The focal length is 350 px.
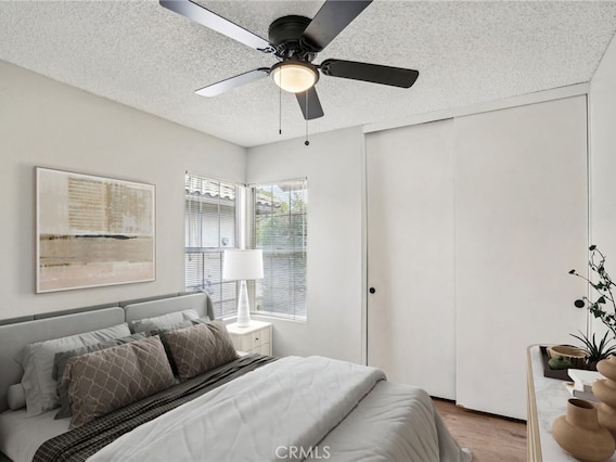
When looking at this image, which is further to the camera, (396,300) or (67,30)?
(396,300)

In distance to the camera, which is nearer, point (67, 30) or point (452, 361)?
point (67, 30)

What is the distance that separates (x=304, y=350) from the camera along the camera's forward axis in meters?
3.78

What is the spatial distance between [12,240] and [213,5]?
1.90 metres

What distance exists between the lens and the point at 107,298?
2.77 metres

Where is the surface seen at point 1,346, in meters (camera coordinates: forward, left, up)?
(2.10, 1.79, -0.68)

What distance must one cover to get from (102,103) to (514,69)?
3.02 m

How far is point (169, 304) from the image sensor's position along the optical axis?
10.2 ft

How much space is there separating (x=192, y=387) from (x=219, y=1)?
7.13 ft

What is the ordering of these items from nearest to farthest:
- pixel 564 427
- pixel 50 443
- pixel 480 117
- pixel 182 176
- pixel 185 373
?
pixel 564 427, pixel 50 443, pixel 185 373, pixel 480 117, pixel 182 176

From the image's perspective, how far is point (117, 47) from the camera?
206 centimetres

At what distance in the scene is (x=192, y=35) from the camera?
1.94 m

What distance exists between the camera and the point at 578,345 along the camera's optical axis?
98.5 inches

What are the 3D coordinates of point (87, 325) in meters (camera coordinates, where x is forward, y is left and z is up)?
(2.50, 1.55, -0.67)

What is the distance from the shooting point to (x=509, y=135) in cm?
275

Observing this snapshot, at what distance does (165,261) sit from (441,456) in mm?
2632

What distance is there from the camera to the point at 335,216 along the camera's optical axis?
3609 millimetres

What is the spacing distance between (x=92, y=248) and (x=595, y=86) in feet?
12.3

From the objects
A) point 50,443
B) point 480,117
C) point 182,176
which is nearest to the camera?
point 50,443

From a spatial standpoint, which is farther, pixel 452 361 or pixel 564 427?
pixel 452 361

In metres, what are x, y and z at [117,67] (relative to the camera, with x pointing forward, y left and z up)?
(2.30, 1.23, 1.06)

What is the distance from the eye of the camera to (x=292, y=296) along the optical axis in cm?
394

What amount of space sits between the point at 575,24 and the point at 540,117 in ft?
3.15
